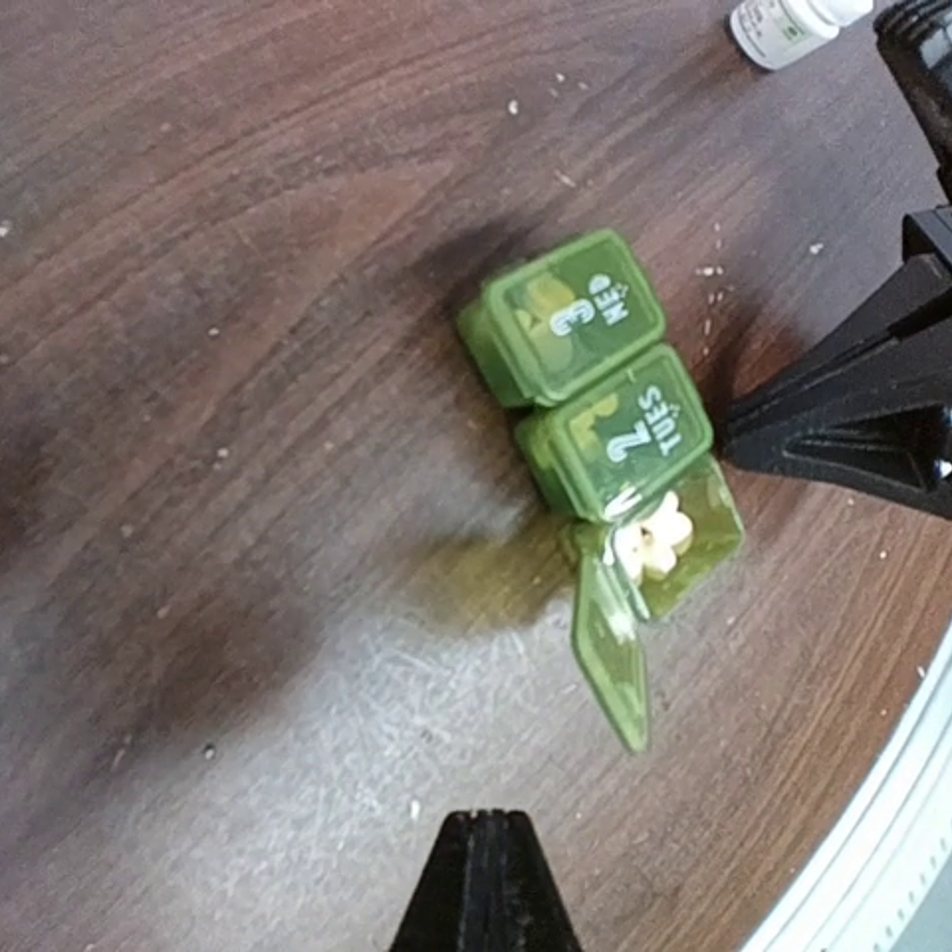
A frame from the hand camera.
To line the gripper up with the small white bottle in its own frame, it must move 6.4 inches up.
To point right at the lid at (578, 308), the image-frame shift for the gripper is up.
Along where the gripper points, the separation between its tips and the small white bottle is 6.8 inches.
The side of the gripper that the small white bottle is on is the right.
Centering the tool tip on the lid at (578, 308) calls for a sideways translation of 0.7 inches right.
